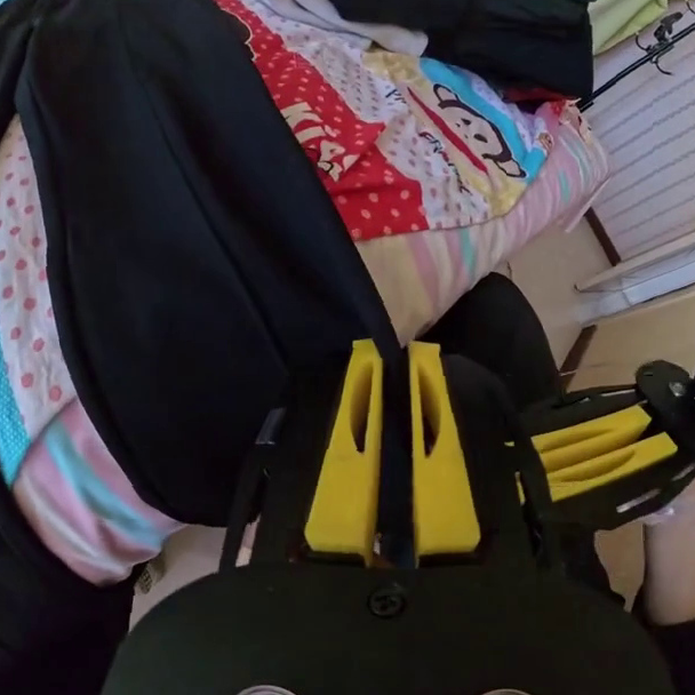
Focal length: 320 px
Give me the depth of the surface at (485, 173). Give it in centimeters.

40.8 centimeters

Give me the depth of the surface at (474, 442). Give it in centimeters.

7.8 centimeters

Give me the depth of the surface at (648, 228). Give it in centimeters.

175.6 centimeters

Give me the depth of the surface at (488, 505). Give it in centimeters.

6.4 centimeters

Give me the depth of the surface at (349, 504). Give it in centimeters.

6.8 centimeters

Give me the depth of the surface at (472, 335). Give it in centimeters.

35.0 centimeters

